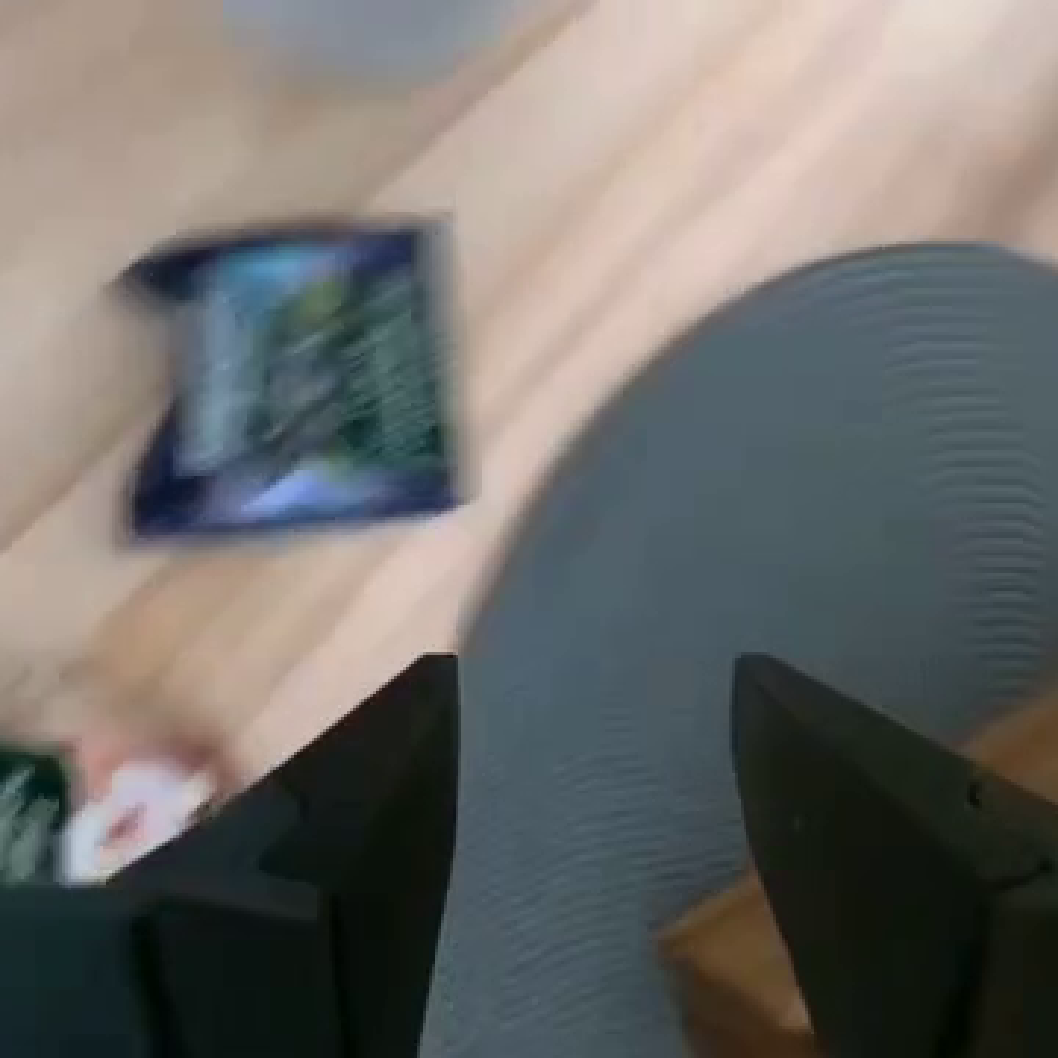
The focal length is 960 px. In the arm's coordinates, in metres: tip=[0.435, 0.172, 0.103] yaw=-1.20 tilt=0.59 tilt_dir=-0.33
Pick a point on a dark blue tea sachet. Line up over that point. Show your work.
Dark blue tea sachet: pixel (295, 374)
Where the gripper would land: (368, 667)
Offset right in the image ≈ -0.018 m
Offset up in the image ≈ 0.061 m
Image right, in the arm's axes = (cos(yaw), sin(yaw)) = (cos(-1.20), sin(-1.20)) = (0.362, -0.932)
Image up, in the arm's axes = (-sin(yaw), cos(yaw)) = (0.932, 0.362)
Move = offset right × image right + offset up × image up = -0.018 × (0.362, -0.932) + 0.061 × (0.932, 0.362) = (0.050, 0.039) m
Goal = tip + move = (0.435, 0.172) + (0.050, 0.039) = (0.485, 0.211) m
Distance to move = √(0.050² + 0.039²) = 0.063 m
Lined up to begin with (within 0.02 m)? 0.063 ≥ 0.02, so no
